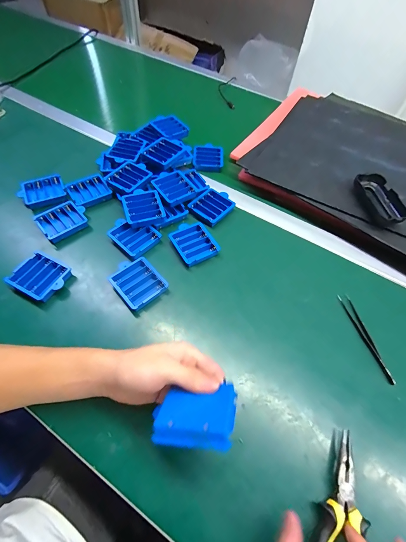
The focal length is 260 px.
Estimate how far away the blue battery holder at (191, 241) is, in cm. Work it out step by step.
Opposite edges: (182, 224), (205, 260)
Real size ~ 7.3 cm
Size in the image = sqrt((205 - 182)**2 + (260 - 224)**2) = 43 px
Distance = focal length * real size / size in the image = 260 * 7.3 / 43 = 44.1 cm
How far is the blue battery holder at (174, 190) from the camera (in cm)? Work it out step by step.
Opposite edges: (151, 180), (197, 195)
Real size ~ 9.2 cm
Size in the image = sqrt((197 - 151)**2 + (195 - 180)**2) = 48 px
Distance = focal length * real size / size in the image = 260 * 9.2 / 48 = 49.8 cm
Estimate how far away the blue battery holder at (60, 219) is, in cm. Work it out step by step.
Opposite edges: (41, 230), (85, 208)
Real size ~ 8.6 cm
Size in the image = sqrt((85 - 41)**2 + (230 - 208)**2) = 49 px
Distance = focal length * real size / size in the image = 260 * 8.6 / 49 = 45.6 cm
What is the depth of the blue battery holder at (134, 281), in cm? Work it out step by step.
Opposite edges: (120, 297), (156, 271)
Real size ~ 6.8 cm
Size in the image = sqrt((156 - 120)**2 + (297 - 271)**2) = 44 px
Distance = focal length * real size / size in the image = 260 * 6.8 / 44 = 40.2 cm
